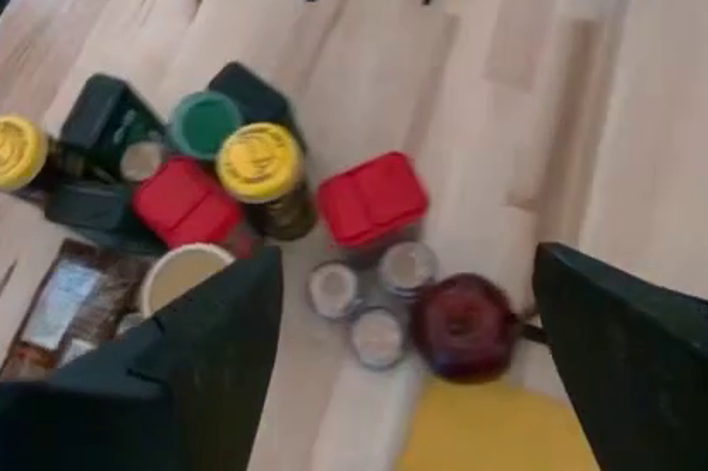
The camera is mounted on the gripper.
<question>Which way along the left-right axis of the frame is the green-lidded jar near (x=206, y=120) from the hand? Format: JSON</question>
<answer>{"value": "left"}</answer>
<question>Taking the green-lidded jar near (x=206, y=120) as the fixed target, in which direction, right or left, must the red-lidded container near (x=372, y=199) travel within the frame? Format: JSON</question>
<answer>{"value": "left"}</answer>
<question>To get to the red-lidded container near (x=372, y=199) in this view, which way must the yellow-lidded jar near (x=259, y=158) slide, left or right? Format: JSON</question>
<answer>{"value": "right"}</answer>
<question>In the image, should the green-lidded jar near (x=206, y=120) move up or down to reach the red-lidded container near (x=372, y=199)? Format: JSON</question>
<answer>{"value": "down"}</answer>
